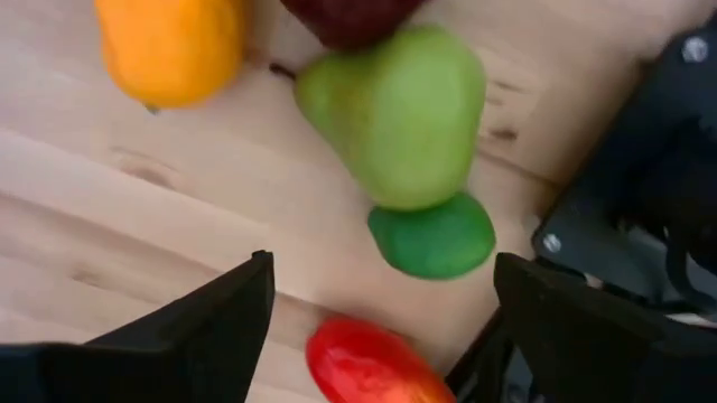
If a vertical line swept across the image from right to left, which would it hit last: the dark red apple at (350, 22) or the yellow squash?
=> The yellow squash
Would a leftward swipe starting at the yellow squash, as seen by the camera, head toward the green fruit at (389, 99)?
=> No
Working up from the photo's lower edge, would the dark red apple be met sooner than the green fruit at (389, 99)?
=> No
